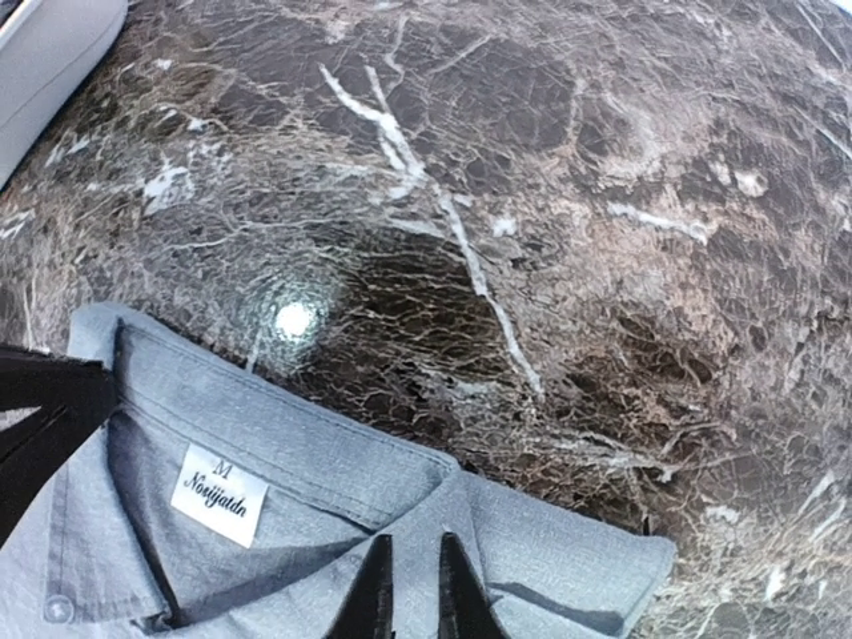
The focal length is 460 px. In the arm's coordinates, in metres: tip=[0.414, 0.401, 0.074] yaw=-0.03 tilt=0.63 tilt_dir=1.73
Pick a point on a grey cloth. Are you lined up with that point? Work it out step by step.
Grey cloth: at (101, 559)
Going straight down, the gripper lands at: (427, 525)
Offset right in the image ≈ -0.115 m
Offset up in the image ≈ -0.027 m
Image right, in the arm's axes = (cos(yaw), sin(yaw)) = (cos(-0.03), sin(-0.03)) = (1.000, -0.030)
Image up, in the arm's axes = (-sin(yaw), cos(yaw)) = (0.030, 1.000)
Move = offset right · image right + offset up · image up = -0.115 · (1.000, -0.030) + (-0.027) · (0.030, 1.000) = (-0.116, -0.024) m
New position = tip + move = (0.414, 0.401) + (-0.116, -0.024) = (0.298, 0.377) m
Length of the move = √((-0.116)² + (-0.024)²) = 0.118 m
Lined up (within 0.02 m)? 0.118 ≥ 0.02, so no
